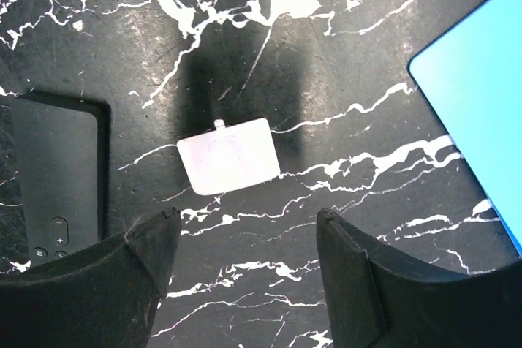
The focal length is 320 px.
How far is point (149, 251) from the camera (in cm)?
10.7
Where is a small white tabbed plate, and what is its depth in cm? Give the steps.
Pixel: (228, 156)
Opposite edges: (184, 165), (272, 143)
Span in pixels = sqrt((272 - 184)^2 + (165 - 143)^2) = 91 px
True span: about 4.9 cm
Depth = focal length * true span / span in pixels = 320 * 4.9 / 91 = 17.2 cm
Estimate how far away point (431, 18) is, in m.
0.146
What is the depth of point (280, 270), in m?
0.215
